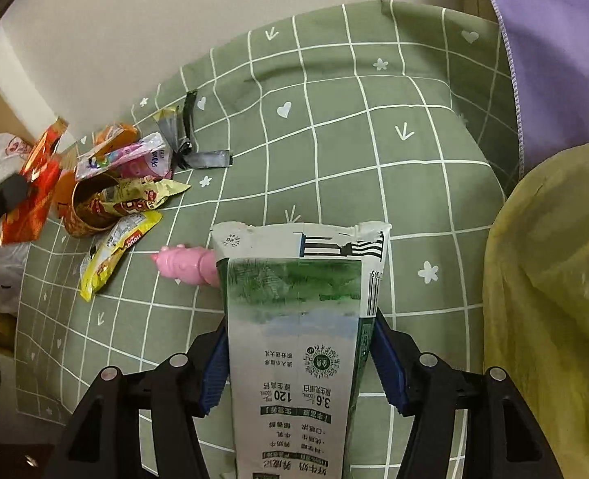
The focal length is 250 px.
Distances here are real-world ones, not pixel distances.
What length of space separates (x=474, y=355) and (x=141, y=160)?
1.109ft

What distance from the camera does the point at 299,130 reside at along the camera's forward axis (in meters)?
0.20

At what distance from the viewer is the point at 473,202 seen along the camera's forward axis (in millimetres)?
139

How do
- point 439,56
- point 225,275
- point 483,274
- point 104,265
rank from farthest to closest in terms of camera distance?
point 104,265 > point 439,56 > point 483,274 > point 225,275

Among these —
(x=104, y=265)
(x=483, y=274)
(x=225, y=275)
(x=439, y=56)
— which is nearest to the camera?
(x=225, y=275)

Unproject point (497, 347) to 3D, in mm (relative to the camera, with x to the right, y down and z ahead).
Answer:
(109, 57, 95)

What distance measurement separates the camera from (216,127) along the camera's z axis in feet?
0.82

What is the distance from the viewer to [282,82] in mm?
204

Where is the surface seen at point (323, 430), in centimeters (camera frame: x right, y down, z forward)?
(1.0, 7.2, 7.5)

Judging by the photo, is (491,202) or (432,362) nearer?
(432,362)

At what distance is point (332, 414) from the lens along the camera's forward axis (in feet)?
0.26

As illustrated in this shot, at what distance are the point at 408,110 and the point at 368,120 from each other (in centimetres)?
3.4

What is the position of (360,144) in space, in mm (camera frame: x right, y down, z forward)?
(49, -72, 177)

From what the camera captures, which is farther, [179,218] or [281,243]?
[179,218]

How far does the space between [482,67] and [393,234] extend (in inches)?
6.68

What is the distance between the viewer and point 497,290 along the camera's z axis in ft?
0.35

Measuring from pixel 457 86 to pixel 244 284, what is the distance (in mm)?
243

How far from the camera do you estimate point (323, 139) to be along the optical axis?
19.4 cm

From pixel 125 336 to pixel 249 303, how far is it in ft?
0.60

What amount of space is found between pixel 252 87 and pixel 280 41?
0.05 metres

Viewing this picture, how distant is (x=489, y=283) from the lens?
0.12 metres

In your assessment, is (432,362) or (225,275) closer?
(432,362)

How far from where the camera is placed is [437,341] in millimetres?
127
